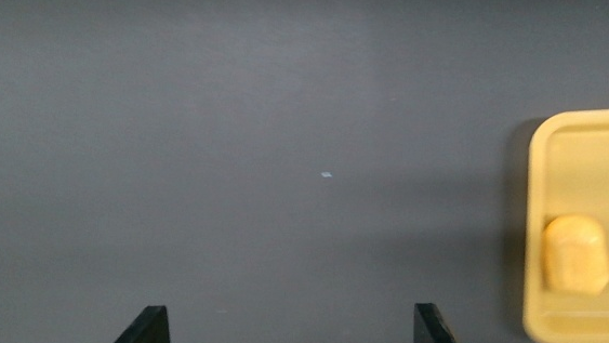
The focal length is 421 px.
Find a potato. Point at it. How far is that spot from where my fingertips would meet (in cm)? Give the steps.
Where the fingertips would meet: pixel (293, 332), depth ≈ 16.4 cm
Potato: pixel (575, 253), depth ≈ 43.3 cm
Ahead = object depth − fingertip depth = 43.3 − 16.4 = 26.9 cm
Right of the fingertips ≈ 27.8 cm
Down from the fingertips ≈ 2.1 cm
Distance = √(ahead² + right² + down²) = √(26.9² + 27.8² + 2.1²) = 38.7 cm
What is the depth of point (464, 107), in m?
0.466
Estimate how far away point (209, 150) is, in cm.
50.5
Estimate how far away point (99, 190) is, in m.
0.528
